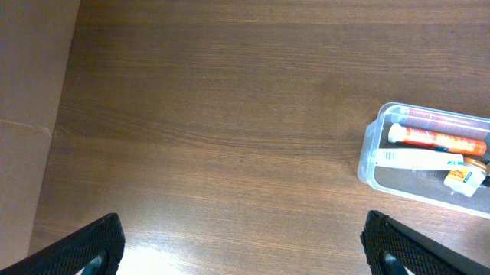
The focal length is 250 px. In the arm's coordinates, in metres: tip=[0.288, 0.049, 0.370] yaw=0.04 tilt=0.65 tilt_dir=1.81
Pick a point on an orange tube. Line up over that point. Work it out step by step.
Orange tube: pixel (410, 136)
Going straight down, the gripper lands at: (276, 191)
Error right in the image ≈ 0.228 m
Error up in the image ≈ 0.094 m
Image right, in the arm's axes = (cos(yaw), sin(yaw)) = (cos(0.04), sin(0.04)) = (0.999, 0.040)
Image up, in the arm's axes = (-sin(yaw), cos(yaw)) = (-0.040, 0.999)
Move = error right · image right + error up · image up = 0.228 · (0.999, 0.040) + 0.094 · (-0.040, 0.999) = (0.224, 0.103) m
Goal = tip + move = (0.288, 0.049) + (0.224, 0.103) = (0.512, 0.152) m
Length of the move = √(0.224² + 0.103²) = 0.247 m
Lined up already (within 0.02 m)? 0.247 ≥ 0.02, so no
